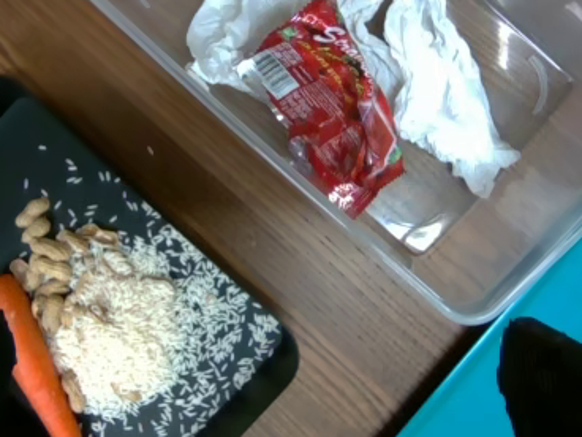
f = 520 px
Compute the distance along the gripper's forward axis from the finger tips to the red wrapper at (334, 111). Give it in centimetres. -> approximately 22.4 centimetres
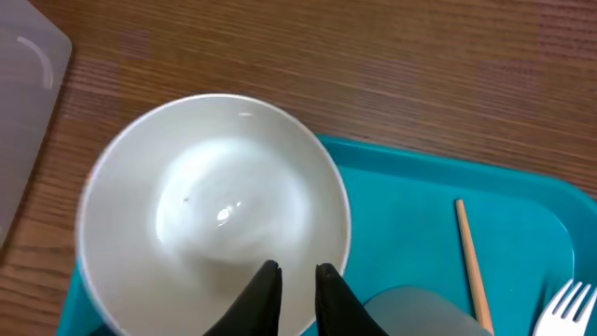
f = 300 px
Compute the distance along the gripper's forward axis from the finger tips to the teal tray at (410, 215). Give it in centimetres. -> approximately 8.3 centimetres
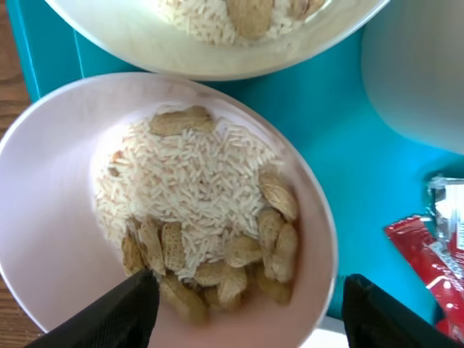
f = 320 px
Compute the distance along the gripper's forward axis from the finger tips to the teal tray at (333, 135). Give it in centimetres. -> approximately 5.6 centimetres
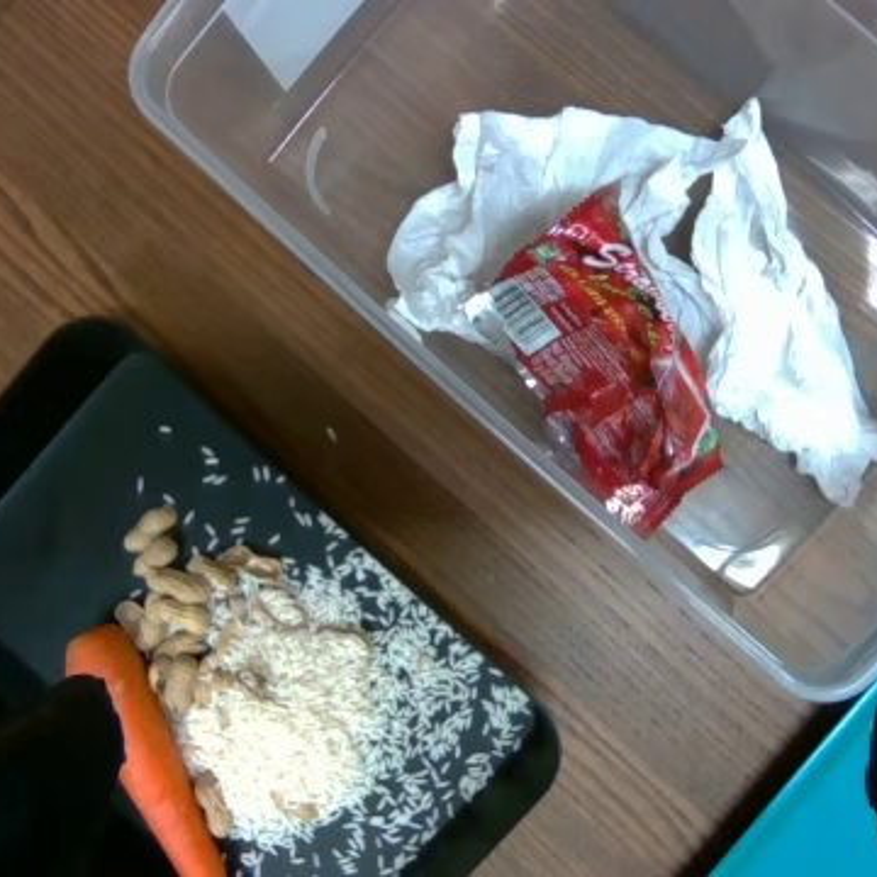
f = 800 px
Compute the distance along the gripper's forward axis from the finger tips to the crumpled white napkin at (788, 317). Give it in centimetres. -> approximately 23.5 centimetres
